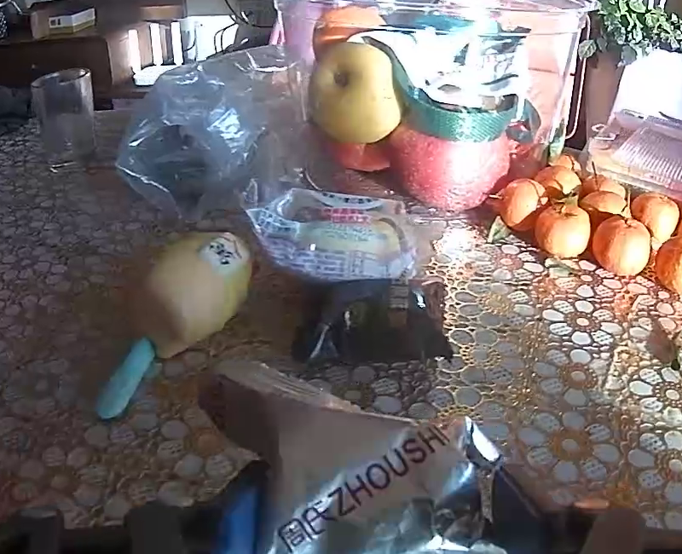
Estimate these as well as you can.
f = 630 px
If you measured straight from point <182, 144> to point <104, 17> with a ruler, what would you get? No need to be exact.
~177 centimeters.
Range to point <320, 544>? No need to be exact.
~11 centimeters.
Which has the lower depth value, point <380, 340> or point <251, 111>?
Point <380, 340>.
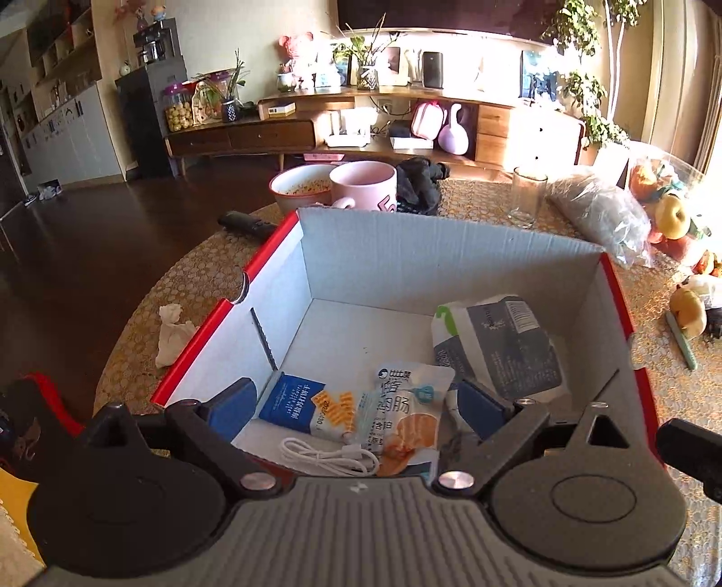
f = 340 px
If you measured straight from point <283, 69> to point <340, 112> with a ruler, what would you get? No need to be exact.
~46 centimeters.
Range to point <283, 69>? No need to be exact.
~162 centimeters.
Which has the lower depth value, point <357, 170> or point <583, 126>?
Point <357, 170>.
